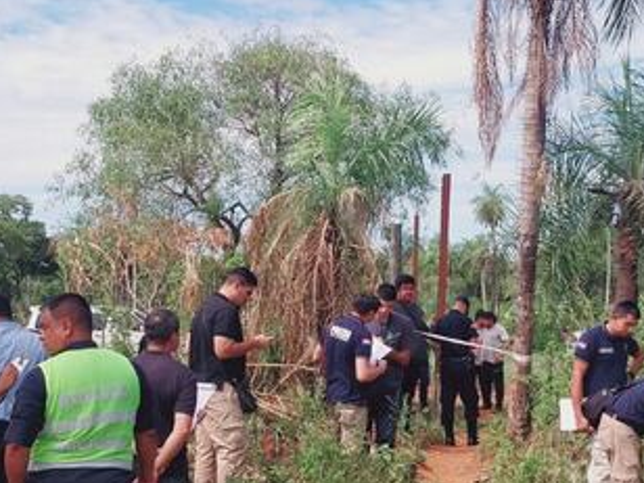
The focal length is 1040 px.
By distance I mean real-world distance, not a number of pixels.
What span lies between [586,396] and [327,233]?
4.44m

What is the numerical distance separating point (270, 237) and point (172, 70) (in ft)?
71.5

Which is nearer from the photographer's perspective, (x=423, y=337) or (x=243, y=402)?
(x=243, y=402)

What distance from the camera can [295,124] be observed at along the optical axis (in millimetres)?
12016

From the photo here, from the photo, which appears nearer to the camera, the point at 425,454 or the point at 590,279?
the point at 425,454

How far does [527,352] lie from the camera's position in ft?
33.9

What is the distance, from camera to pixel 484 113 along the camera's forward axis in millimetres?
10231

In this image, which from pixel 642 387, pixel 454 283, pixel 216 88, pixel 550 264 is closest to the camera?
pixel 642 387

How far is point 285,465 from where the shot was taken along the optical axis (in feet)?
28.3

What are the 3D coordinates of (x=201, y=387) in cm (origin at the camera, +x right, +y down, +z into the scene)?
(-81, 99, 698)

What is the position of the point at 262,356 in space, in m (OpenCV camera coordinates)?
(-0.63, 1.22, 10.99)

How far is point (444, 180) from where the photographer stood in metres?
12.8

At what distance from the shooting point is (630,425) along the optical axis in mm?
6630

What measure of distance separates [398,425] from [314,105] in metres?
4.25

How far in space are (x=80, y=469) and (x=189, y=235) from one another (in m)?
8.11

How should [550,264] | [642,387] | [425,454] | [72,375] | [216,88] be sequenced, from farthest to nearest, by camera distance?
1. [216,88]
2. [550,264]
3. [425,454]
4. [642,387]
5. [72,375]

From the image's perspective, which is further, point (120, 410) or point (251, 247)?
point (251, 247)

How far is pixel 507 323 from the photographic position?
1861cm

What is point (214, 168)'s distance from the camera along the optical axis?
103 ft

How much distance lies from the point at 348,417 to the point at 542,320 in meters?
4.86

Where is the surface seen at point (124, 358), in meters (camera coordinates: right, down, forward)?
(-0.84, 0.50, 4.47)

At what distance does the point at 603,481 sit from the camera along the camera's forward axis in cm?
694

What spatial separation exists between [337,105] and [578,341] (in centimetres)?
520
